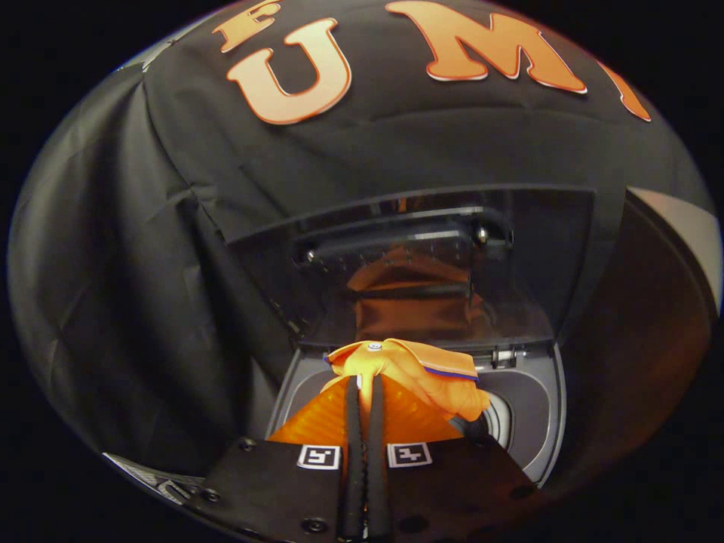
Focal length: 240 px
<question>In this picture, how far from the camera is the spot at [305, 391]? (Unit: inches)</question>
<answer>13.1 inches</answer>
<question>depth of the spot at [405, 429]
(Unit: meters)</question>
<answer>0.086 meters</answer>
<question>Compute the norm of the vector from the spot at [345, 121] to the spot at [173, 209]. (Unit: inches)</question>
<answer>21.6 inches</answer>
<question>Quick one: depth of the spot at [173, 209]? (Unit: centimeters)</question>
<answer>52.1 centimeters</answer>
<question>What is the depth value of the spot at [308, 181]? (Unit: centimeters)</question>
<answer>59.2 centimeters</answer>
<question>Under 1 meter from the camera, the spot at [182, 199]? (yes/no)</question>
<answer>yes</answer>
